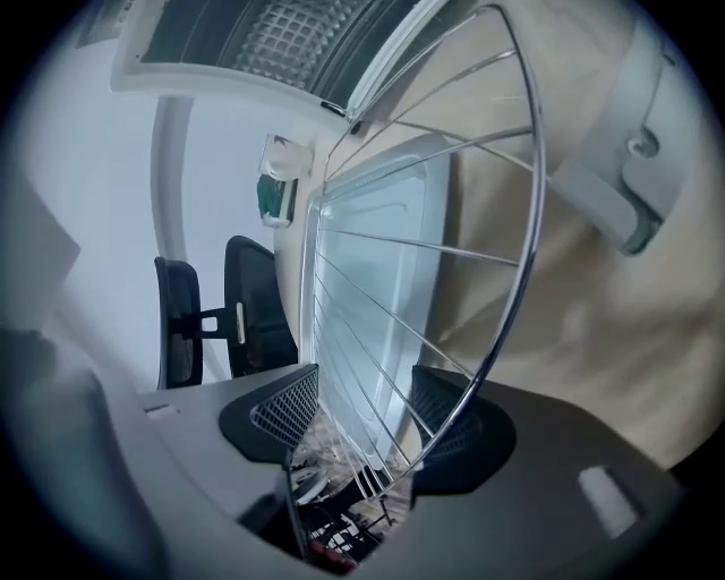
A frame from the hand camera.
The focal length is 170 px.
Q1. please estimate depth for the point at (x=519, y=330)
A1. About 71 millimeters.

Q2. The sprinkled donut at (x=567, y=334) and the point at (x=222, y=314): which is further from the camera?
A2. This image doesn't seem to have a sprinkled donut in it.

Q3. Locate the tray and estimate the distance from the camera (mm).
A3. (x=386, y=245), 144 millimeters

